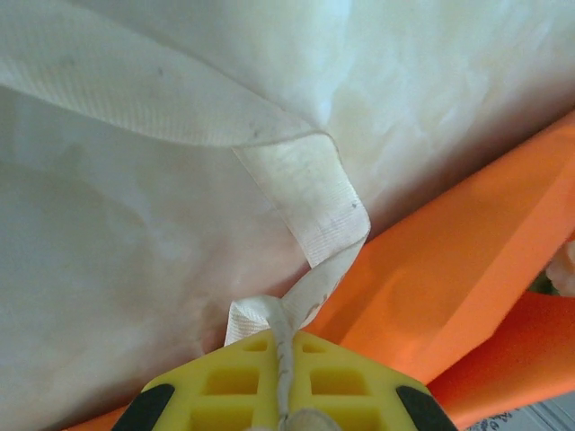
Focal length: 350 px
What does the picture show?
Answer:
A yellow gripper pinches a pale ribbed ribbon over a light marbled surface, with folded orange material beside it.
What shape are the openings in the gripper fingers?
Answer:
They are roughly rectangular with rounded corners.
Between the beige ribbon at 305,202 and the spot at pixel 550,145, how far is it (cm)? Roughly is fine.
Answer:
10
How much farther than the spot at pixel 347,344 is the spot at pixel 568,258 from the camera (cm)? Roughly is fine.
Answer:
4
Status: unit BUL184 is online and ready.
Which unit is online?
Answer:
BUL184
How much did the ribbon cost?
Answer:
I can't tell the ribbon's price from the photo.
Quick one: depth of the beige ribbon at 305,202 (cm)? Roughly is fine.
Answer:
11
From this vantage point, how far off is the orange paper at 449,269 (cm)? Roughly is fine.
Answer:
12
